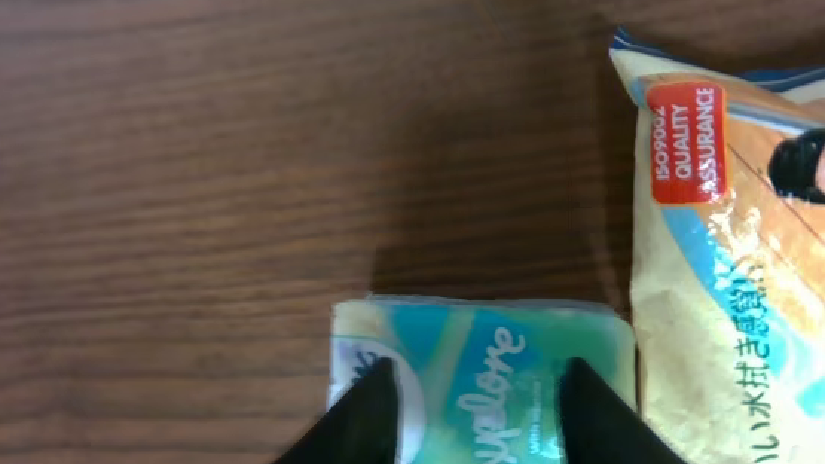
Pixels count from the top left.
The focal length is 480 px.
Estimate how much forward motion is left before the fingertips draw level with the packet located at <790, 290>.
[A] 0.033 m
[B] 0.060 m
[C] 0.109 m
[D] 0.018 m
D
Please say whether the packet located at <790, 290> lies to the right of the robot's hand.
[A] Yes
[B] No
A
